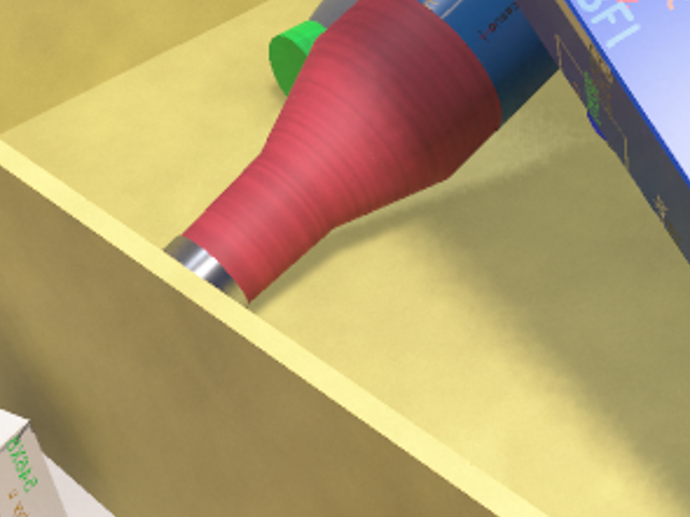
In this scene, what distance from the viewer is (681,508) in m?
0.408

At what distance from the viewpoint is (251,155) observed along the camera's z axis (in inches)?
22.61

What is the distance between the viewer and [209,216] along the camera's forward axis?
1.593 ft

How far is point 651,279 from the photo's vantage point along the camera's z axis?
48.5cm

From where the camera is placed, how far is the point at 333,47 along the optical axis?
19.48 inches

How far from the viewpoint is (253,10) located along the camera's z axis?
66.0 centimetres
